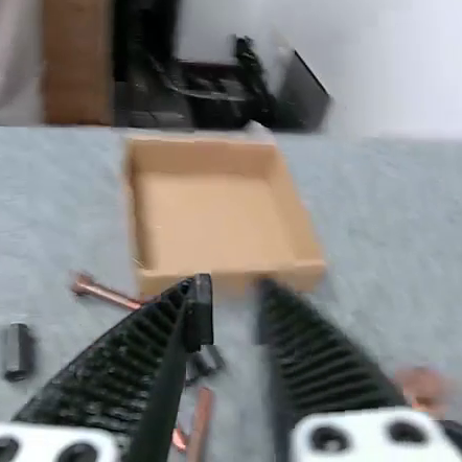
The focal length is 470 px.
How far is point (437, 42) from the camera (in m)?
0.813
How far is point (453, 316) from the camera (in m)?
0.415
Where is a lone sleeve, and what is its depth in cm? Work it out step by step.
Pixel: (16, 350)
Opposite edges: (18, 323), (18, 380)
Size in pixels = 380 − 323 = 57 px
Real size ≈ 4.1 cm
Depth = focal length × real size ÷ size in pixels = 470 × 4.1 ÷ 57 = 33.8 cm
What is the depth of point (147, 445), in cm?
8.4
